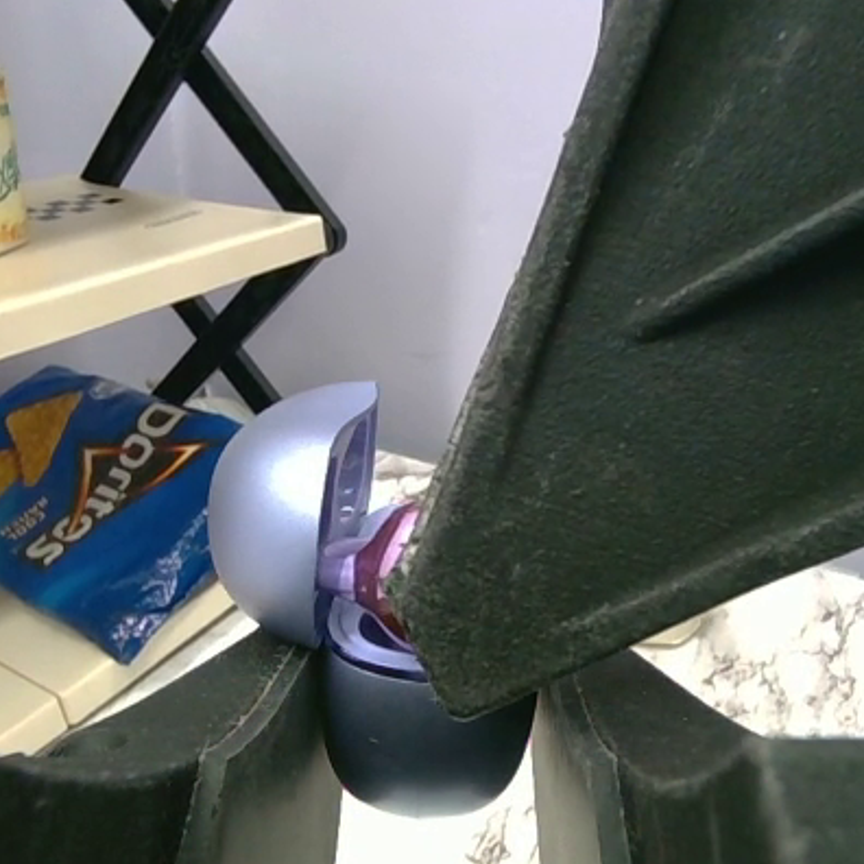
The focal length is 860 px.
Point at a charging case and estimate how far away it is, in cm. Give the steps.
Location: (293, 478)
Edge pixels: (262, 412), (463, 809)
Size in the image = √((463 − 262)² + (809 − 412)²) = 445 px
Real size ≈ 5.4 cm
Distance = focal length × real size / size in the image = 860 × 5.4 / 445 = 10.4 cm
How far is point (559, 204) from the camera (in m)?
0.063
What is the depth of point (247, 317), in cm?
60.0
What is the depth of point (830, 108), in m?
0.061
